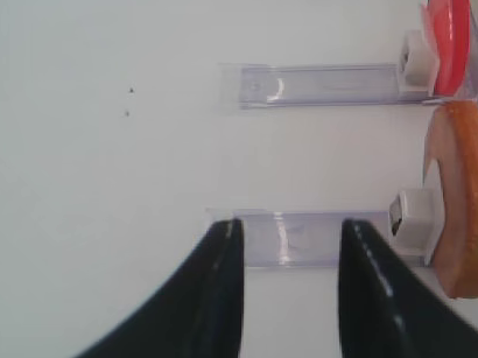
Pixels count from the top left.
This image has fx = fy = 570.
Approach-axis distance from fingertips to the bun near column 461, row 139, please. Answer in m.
0.109

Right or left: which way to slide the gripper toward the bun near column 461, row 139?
right

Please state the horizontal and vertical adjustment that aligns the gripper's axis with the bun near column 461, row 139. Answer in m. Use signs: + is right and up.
(0.071, -0.026)

